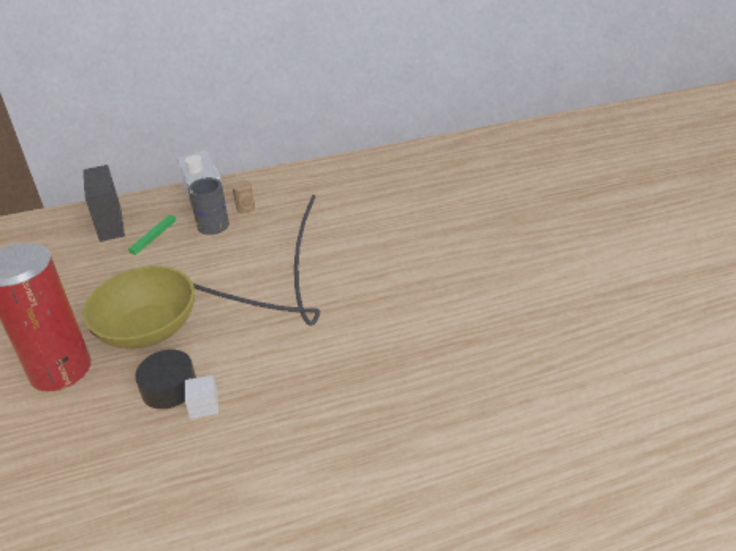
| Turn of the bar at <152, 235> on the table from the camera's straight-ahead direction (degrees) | 30 |
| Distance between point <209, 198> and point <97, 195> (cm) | 12 |
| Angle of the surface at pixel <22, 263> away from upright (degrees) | 89 |
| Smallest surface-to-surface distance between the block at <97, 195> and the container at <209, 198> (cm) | 8 |
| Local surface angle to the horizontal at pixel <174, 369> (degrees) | 0 |
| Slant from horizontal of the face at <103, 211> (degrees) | 90 |
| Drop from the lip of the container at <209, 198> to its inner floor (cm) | 5 |
